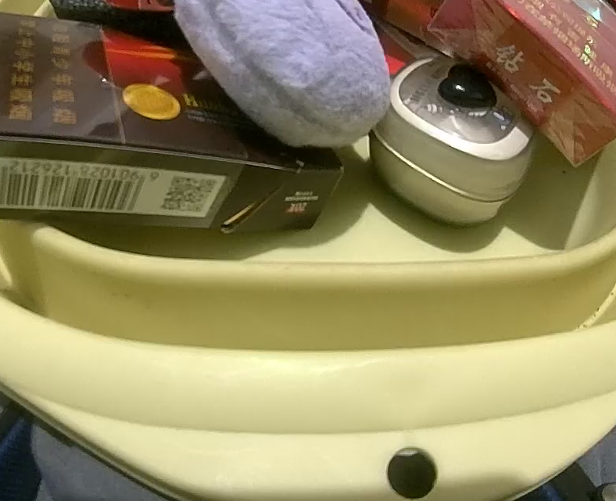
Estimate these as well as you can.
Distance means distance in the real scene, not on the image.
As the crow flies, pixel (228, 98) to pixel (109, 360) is 6.2cm.
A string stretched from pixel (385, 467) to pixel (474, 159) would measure 6.8cm.
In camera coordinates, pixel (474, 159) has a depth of 9.8cm.
